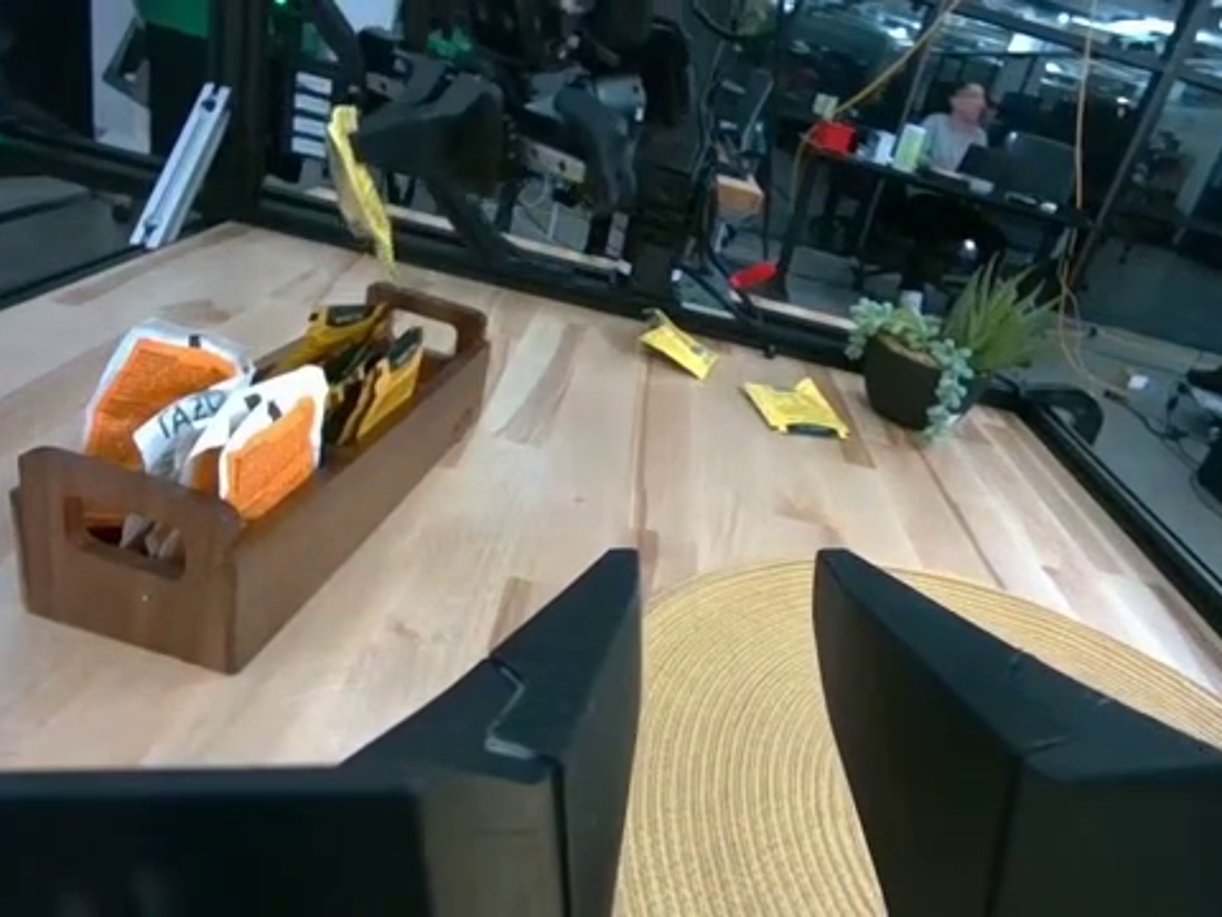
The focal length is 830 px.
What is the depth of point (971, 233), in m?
4.013
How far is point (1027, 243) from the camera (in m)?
4.068
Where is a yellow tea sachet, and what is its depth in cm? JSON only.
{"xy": [665, 340], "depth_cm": 66.3}
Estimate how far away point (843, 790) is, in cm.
30.0
